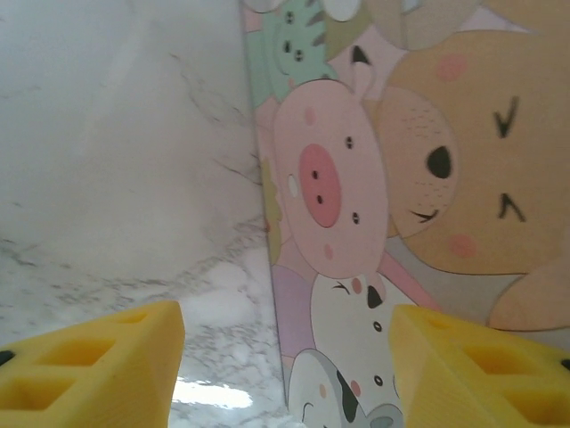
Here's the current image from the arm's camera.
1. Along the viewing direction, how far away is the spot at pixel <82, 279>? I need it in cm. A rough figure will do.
It's about 12 cm away.
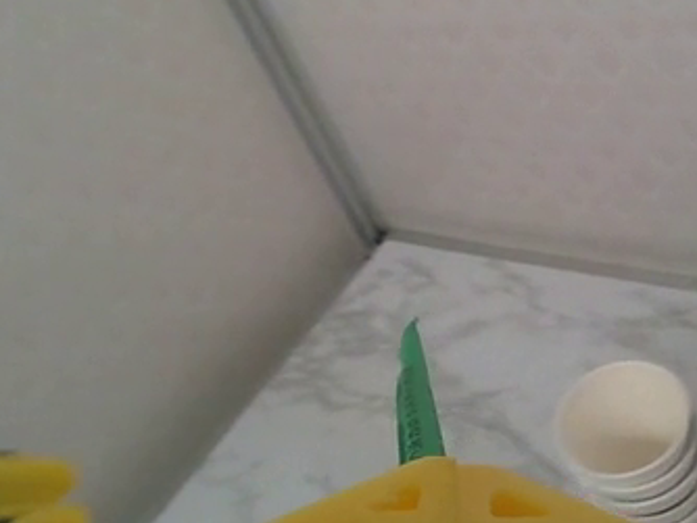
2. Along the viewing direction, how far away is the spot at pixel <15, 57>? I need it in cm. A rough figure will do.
It's about 79 cm away.
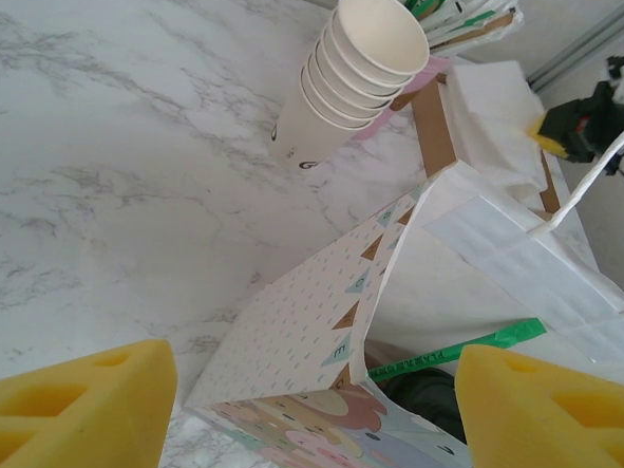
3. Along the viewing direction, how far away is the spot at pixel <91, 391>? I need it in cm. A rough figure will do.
It's about 7 cm away.
